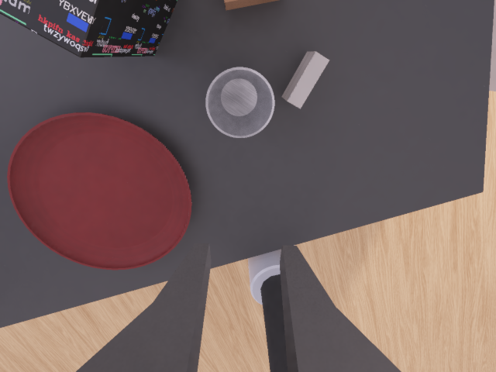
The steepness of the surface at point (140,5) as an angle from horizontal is 90 deg.
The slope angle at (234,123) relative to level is 72 deg.
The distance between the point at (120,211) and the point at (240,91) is 9.1 inches.
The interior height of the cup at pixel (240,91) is 1.9 inches.
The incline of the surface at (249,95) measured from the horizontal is 0 deg.
